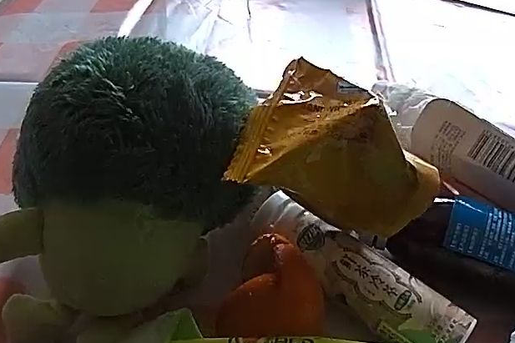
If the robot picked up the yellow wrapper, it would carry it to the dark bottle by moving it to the right in the frame.
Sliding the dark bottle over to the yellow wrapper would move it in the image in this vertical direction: up.
